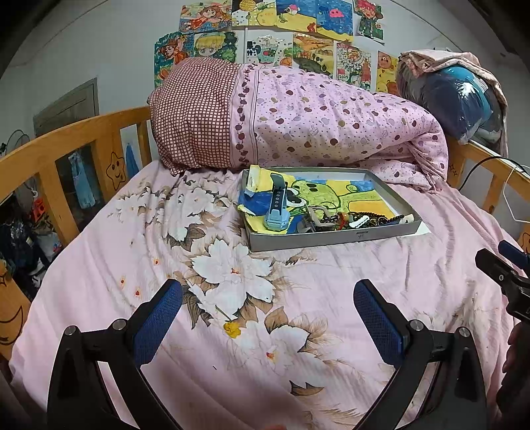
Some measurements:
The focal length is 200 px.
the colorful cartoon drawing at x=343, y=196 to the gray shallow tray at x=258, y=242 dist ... 26.2 cm
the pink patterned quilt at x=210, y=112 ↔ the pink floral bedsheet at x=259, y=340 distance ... 49.5 cm
